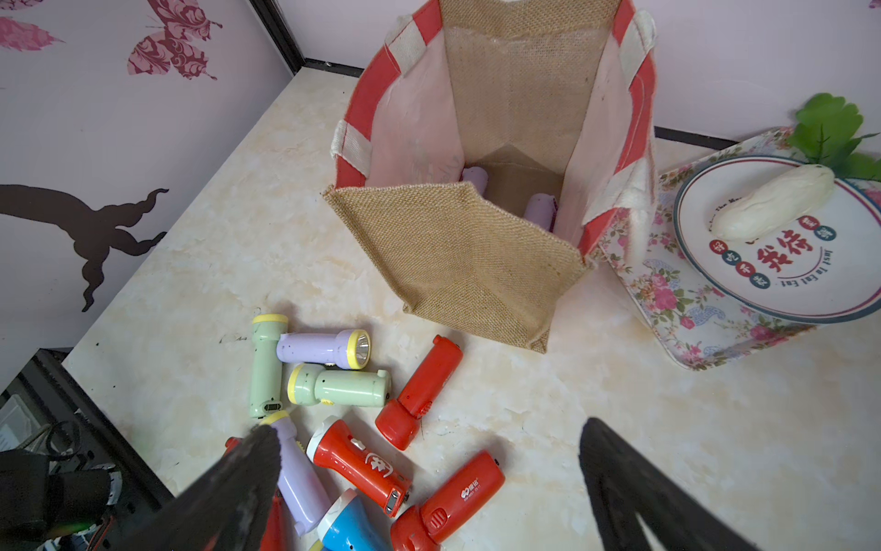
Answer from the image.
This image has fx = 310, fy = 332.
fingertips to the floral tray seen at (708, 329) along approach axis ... 21.8cm.
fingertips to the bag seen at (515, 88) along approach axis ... 32.0cm.
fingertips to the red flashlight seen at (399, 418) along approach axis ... 17.1cm.
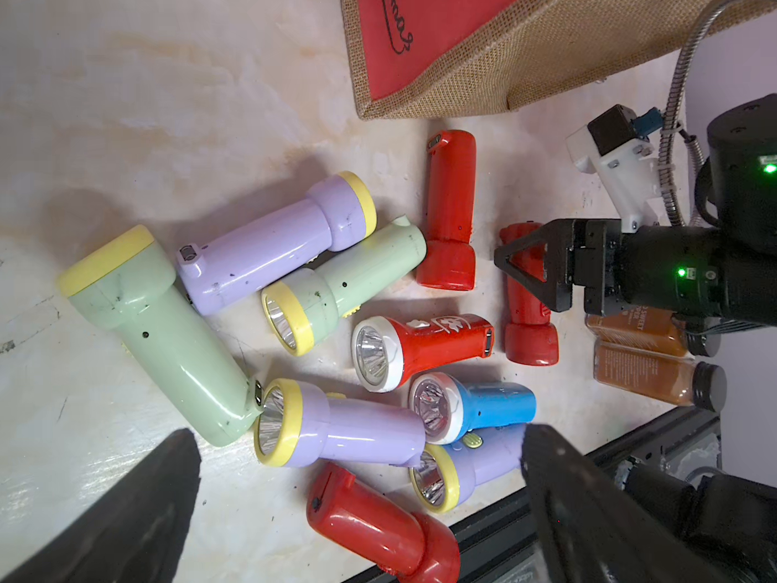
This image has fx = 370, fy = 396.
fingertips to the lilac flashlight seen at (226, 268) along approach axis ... 11.4cm.
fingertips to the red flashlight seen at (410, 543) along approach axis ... 8.1cm.
